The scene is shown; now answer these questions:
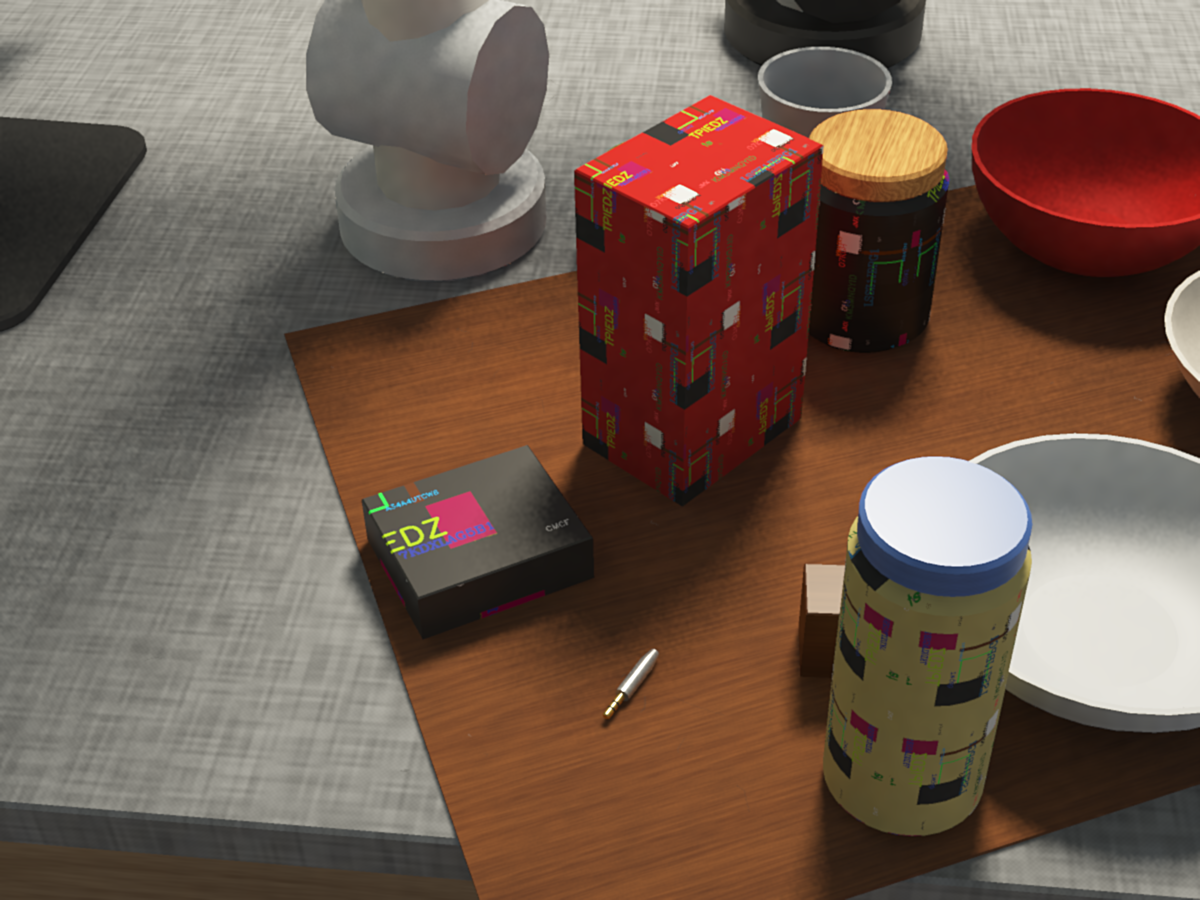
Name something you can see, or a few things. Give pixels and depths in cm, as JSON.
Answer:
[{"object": "box", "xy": [695, 293], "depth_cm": 73.1}]

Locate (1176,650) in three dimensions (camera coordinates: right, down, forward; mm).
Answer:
(255, 89, 730)

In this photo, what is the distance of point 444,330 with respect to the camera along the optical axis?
92.3cm

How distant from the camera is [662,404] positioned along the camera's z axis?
780 millimetres

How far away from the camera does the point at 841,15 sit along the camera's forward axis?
1115mm

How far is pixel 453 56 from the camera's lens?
881 millimetres

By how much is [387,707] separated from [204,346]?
29.0cm

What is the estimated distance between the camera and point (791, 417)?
851 millimetres

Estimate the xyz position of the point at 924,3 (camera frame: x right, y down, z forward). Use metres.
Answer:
(0.226, -0.311, 1.150)

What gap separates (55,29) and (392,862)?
2.560ft

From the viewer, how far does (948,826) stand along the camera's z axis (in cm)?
65.7

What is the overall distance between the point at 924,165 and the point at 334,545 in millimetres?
350

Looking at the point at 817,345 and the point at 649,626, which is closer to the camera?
the point at 649,626

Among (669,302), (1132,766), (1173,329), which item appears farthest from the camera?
(1173,329)

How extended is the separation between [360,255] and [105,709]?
34.3 cm

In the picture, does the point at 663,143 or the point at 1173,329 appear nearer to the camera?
the point at 663,143

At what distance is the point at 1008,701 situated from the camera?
715 mm

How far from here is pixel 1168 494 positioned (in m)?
0.771
